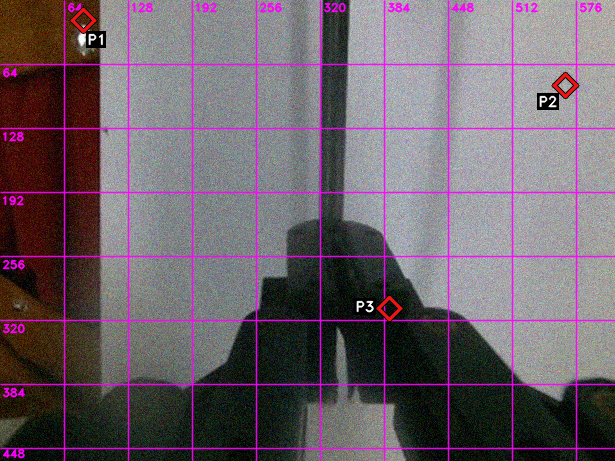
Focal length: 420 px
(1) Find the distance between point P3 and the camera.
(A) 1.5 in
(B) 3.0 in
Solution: (B) 3.0 in
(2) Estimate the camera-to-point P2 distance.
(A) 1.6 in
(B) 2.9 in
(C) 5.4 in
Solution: (C) 5.4 in
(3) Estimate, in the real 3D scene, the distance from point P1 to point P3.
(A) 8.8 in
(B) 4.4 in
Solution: (A) 8.8 in
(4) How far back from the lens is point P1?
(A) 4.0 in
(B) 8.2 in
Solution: (B) 8.2 in
